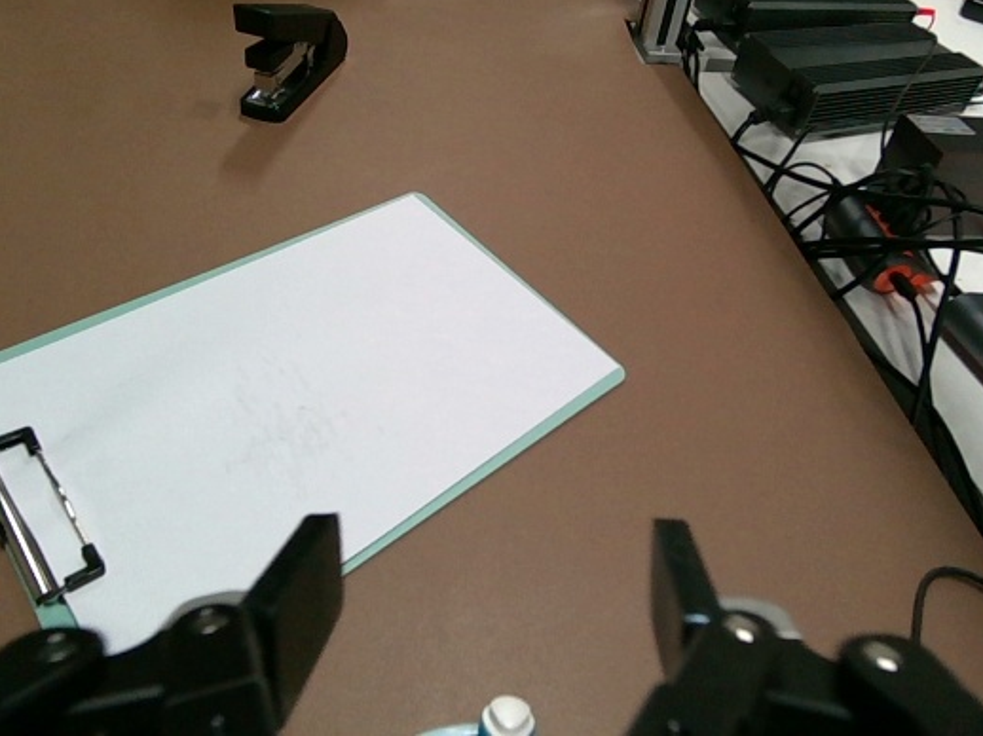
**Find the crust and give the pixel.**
I can't see the crust here.

**Give the pixel coordinates of the mint-edged white clipboard.**
(x=281, y=397)

